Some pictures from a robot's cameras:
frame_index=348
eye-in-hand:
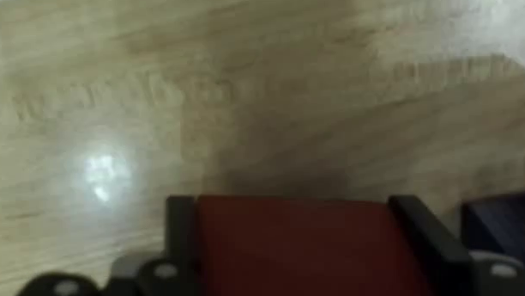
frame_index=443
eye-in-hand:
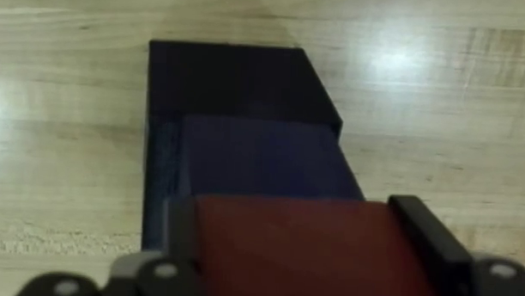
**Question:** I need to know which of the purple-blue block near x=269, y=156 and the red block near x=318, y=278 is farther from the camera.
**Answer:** purple-blue block

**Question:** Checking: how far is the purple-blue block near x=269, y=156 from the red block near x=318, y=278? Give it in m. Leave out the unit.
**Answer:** 0.066

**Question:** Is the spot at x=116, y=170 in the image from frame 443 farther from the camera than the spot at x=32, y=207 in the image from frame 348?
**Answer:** Yes

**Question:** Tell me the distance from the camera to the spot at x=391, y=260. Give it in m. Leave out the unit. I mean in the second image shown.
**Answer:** 0.145

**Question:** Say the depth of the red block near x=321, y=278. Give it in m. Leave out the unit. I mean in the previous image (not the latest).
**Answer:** 0.138

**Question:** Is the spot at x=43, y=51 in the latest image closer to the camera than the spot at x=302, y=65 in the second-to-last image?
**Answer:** No

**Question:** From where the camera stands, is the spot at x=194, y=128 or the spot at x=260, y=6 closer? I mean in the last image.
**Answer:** spot at x=194, y=128

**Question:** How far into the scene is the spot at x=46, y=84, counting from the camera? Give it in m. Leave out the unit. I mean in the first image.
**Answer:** 0.165

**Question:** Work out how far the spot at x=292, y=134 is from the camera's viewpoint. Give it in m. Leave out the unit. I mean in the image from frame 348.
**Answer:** 0.179

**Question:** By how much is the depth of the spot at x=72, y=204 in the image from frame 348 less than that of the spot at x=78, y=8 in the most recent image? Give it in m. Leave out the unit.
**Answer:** 0.069

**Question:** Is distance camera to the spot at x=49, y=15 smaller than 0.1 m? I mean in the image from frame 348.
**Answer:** No

